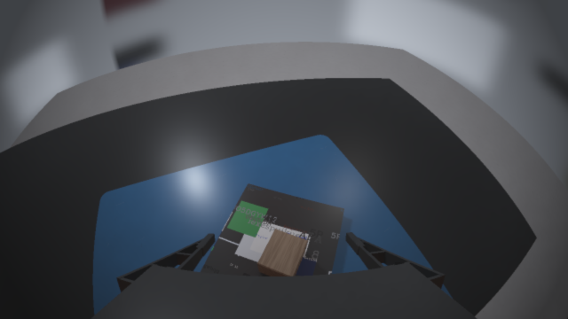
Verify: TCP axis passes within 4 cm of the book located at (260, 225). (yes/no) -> Yes.
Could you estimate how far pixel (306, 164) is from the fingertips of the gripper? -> 7.1 in.
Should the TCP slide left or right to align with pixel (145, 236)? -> Left.
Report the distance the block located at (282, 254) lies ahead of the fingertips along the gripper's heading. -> 1.2 in.
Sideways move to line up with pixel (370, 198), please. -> 4.8 in right.
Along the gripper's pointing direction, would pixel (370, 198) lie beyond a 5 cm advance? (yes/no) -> Yes.
